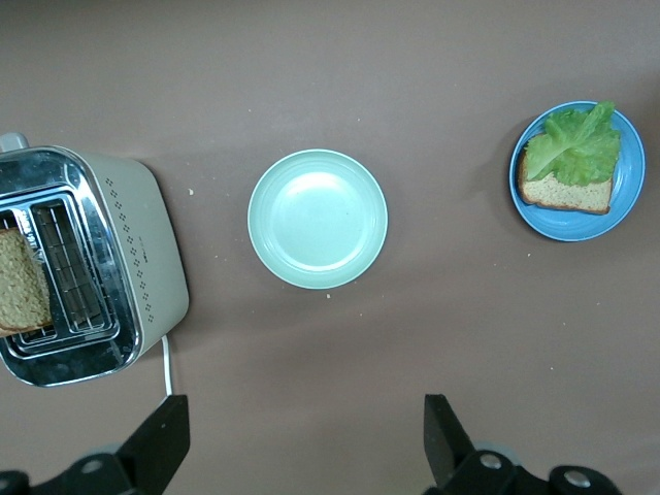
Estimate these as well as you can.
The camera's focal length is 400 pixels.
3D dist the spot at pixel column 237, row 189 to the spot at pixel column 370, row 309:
10.5 in
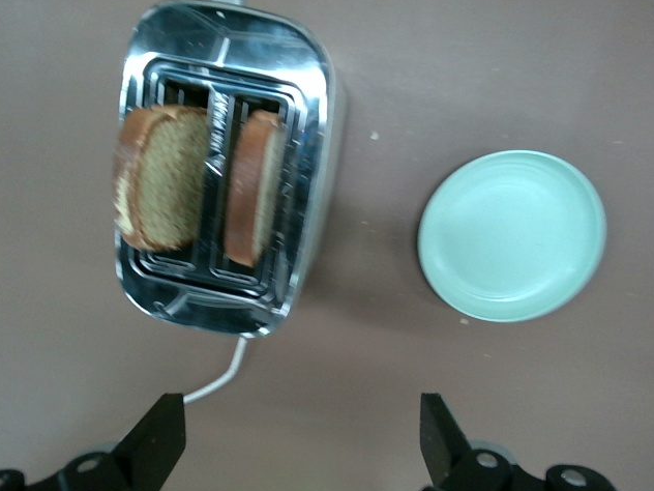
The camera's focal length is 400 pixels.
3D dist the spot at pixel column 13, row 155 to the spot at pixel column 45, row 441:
17.1 in
